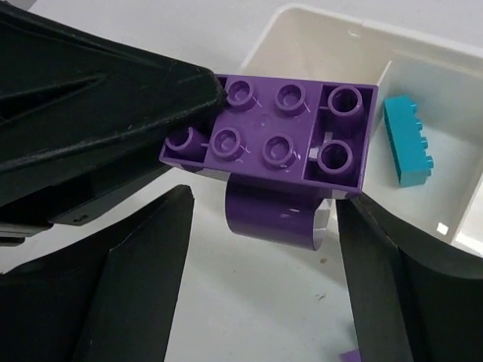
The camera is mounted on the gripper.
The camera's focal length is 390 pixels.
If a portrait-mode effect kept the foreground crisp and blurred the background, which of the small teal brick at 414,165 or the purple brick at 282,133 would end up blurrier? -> The small teal brick.
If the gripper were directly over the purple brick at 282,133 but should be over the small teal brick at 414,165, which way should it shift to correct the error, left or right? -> Right.
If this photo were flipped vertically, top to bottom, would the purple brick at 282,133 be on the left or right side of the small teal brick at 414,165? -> Left.
